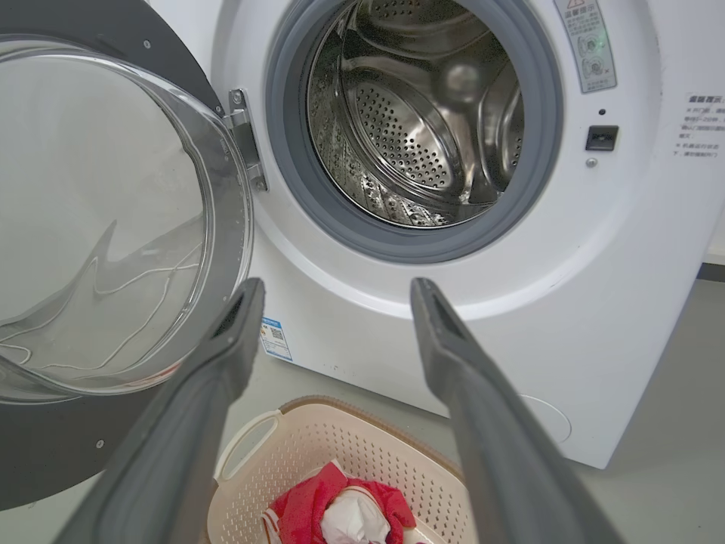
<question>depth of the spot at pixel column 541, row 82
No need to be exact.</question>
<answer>Looks like 34 cm.</answer>
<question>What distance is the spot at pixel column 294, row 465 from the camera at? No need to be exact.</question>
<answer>The depth is 56 cm.</answer>
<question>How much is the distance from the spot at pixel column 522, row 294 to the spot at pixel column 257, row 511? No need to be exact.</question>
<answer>It comes to 46 cm.</answer>
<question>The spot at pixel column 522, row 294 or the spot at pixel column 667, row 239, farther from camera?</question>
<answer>I'd go with the spot at pixel column 522, row 294.</answer>
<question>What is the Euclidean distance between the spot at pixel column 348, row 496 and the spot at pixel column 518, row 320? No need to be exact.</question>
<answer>It's about 30 cm.</answer>
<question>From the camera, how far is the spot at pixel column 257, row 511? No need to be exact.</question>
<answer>About 51 cm from the camera.</answer>
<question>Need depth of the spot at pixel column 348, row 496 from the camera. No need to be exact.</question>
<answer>Approximately 48 cm.</answer>
